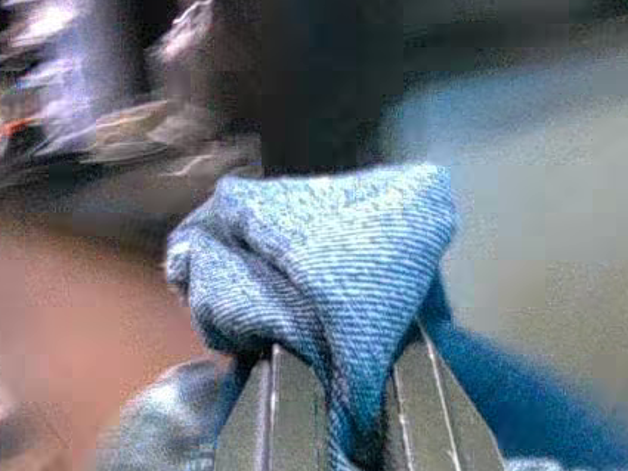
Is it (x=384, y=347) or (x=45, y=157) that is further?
(x=45, y=157)

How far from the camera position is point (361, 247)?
8.6 centimetres

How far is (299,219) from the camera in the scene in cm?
9.3

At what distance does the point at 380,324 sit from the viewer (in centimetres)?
8.0

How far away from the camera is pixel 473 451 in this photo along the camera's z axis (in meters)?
0.073

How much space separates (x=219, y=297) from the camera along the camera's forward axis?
0.091 meters

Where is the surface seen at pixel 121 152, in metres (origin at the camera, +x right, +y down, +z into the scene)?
(-0.349, -0.152, 1.080)

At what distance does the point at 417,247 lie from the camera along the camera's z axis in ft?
0.291

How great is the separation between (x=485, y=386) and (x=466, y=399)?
24 mm

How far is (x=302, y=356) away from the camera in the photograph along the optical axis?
0.269ft

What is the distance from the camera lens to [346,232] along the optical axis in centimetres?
8.9

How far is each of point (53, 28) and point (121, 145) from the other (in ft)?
1.078

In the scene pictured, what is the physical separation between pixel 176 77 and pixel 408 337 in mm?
1027

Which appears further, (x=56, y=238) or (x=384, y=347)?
(x=56, y=238)

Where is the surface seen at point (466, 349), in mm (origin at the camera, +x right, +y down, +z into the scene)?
(25, 19, 103)

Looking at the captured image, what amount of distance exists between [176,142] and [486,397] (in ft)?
3.539

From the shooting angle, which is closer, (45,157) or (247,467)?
(247,467)

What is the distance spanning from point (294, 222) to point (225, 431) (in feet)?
0.108

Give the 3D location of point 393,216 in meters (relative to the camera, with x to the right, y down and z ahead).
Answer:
(0.012, -0.003, 0.092)

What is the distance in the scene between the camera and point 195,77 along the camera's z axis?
40.68 inches
